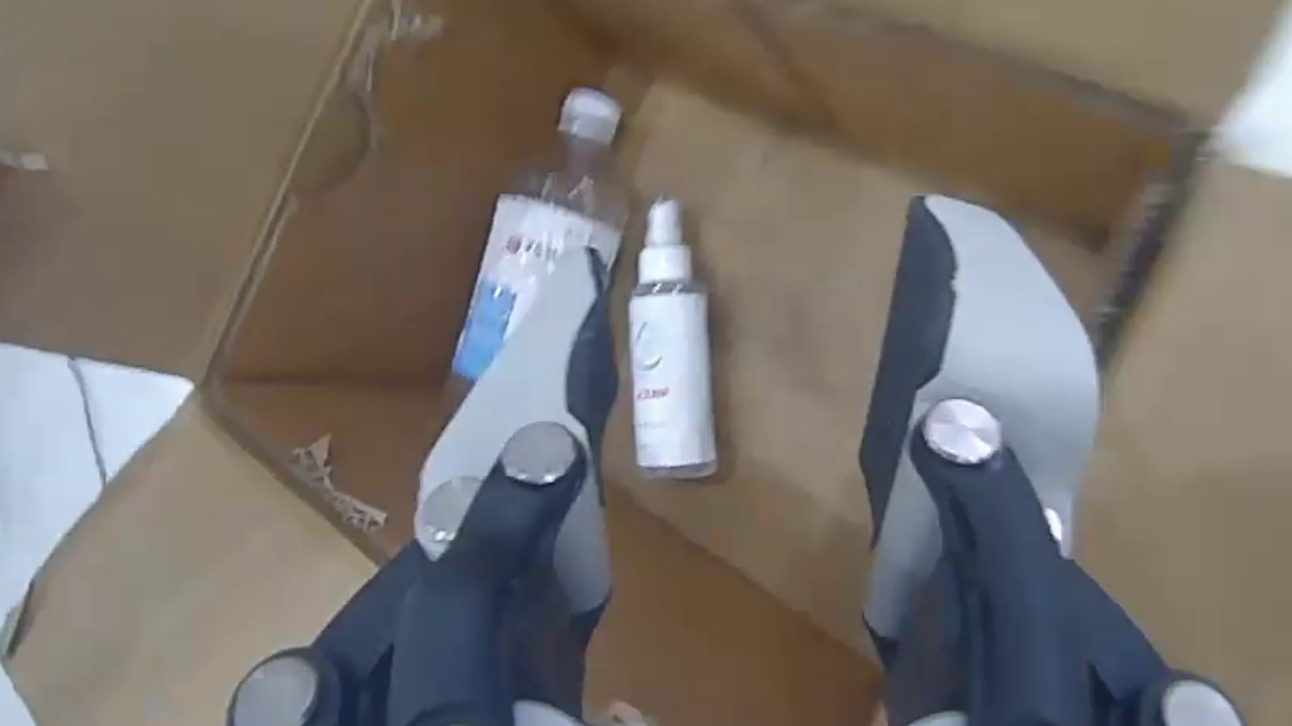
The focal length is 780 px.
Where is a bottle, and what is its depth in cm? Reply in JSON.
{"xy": [667, 311], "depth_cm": 37.3}
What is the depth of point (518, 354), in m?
0.106
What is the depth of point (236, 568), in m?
0.276
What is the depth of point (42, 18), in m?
0.254
